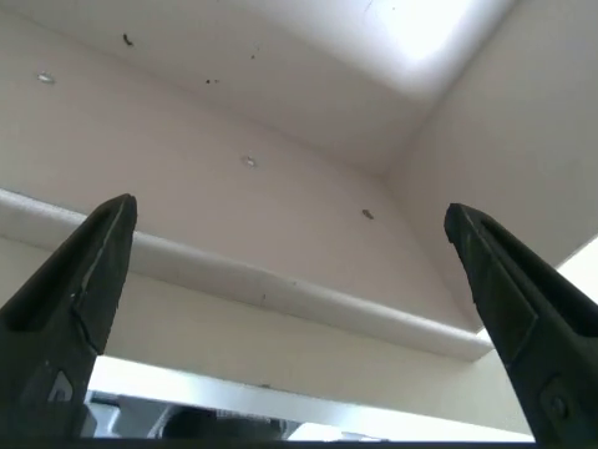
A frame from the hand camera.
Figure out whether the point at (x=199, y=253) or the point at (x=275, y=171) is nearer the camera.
the point at (x=199, y=253)
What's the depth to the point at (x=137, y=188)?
roughly 14.7 centimeters
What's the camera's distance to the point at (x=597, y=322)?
roughly 8.3 centimeters
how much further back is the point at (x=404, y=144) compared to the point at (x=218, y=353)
roughly 14.0 centimeters
